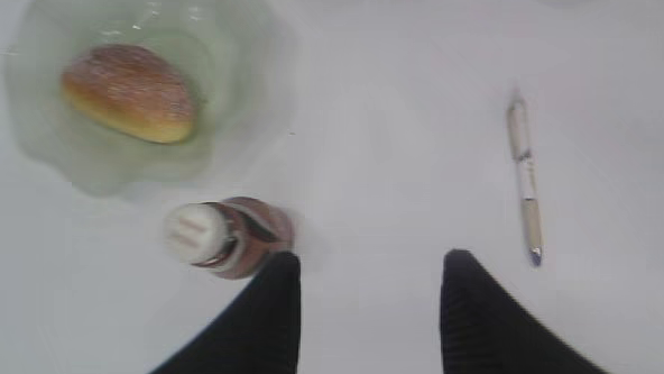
If you read the photo like a line of English text, does the white cap at (x=195, y=228) come after or before the middle?
before
Which vertical edge of the frame is not the closest one to the white cap at (x=195, y=228), right or left?
right
